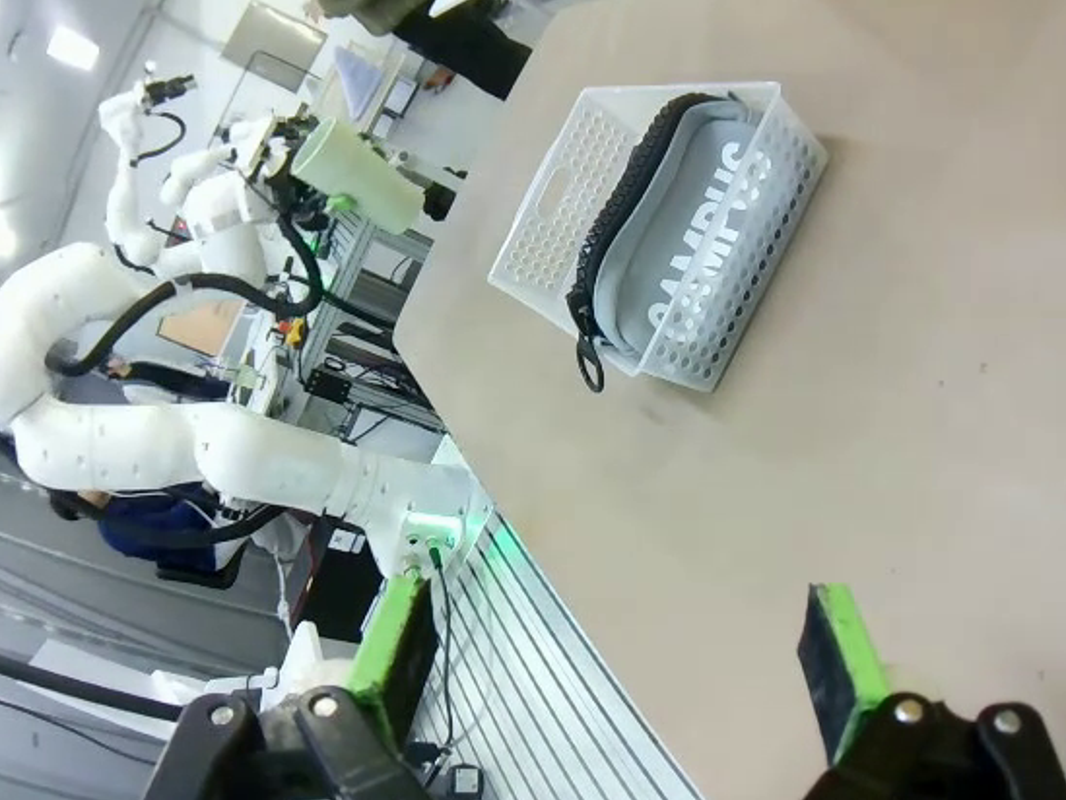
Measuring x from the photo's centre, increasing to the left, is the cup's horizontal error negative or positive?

positive

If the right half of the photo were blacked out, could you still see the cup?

yes

